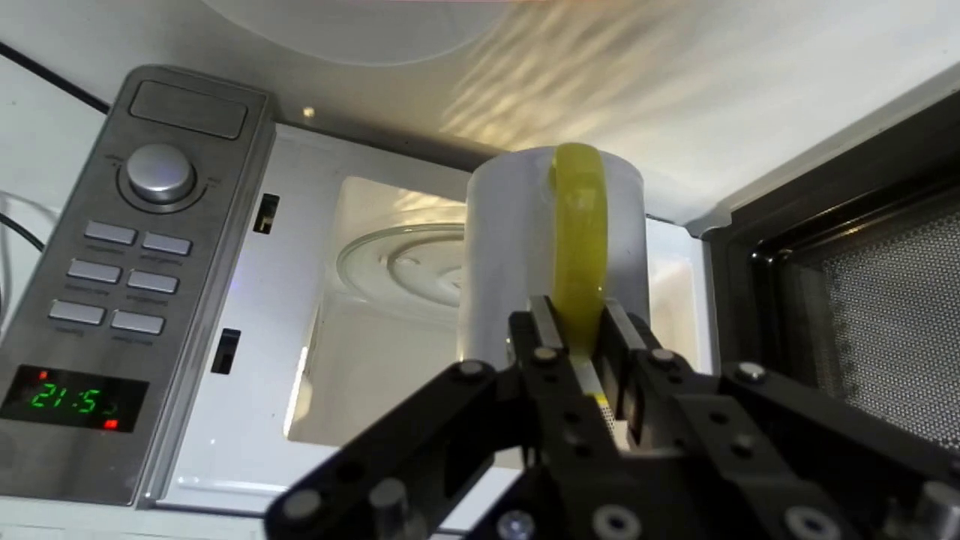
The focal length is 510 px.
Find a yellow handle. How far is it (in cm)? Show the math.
Position in the image: (578, 182)
Edges: (578, 143), (579, 353)
Apparent span = √((579 - 578)² + (353 - 143)²) = 210 px
Actual span ≈ 7.0 cm
Depth = focal length · actual span / apparent span = 510 · 7.0 / 210 = 17.0 cm
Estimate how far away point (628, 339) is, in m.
0.139
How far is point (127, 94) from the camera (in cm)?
30.0
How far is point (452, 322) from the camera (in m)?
0.612
